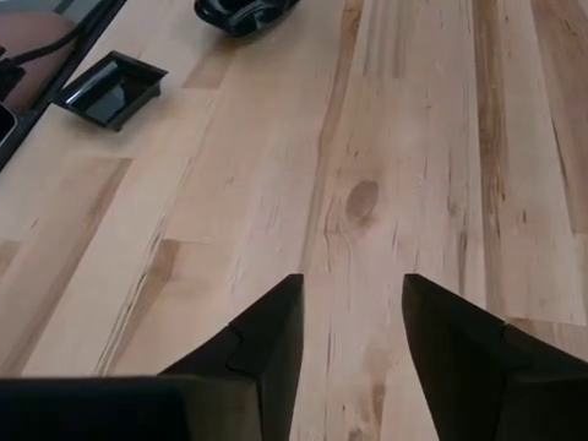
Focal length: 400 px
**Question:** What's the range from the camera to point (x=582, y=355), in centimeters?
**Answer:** 16 cm

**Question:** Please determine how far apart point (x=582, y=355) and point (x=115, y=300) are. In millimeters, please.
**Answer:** 229 mm

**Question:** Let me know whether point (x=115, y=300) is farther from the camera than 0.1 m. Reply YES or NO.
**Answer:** YES

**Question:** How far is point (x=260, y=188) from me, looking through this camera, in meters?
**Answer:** 0.24 m

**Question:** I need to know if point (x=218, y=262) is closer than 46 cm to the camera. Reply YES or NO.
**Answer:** YES

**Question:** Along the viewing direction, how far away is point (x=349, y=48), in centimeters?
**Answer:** 30 cm

